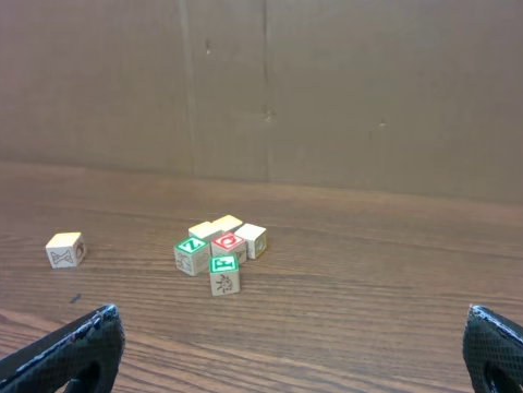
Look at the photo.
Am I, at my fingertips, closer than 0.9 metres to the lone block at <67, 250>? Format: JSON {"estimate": true}
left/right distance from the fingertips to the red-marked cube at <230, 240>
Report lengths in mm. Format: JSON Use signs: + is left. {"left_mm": 74}
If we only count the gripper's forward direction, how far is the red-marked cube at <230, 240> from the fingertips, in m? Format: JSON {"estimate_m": 0.289}
